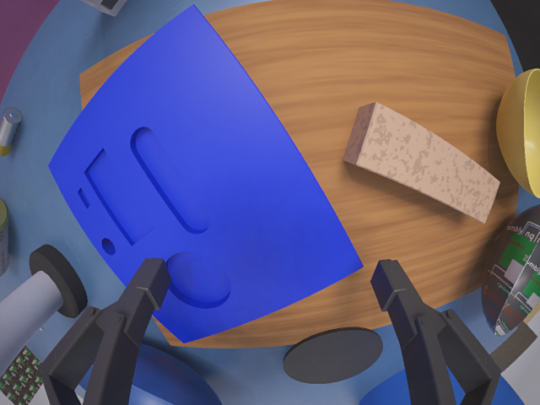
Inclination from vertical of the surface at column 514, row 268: 5 degrees
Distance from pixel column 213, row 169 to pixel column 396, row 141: 95 mm
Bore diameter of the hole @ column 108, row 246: 14 mm
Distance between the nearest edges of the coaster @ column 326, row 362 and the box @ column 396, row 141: 125 mm
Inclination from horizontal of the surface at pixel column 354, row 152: 90 degrees
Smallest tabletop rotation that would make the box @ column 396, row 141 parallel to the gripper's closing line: 17 degrees
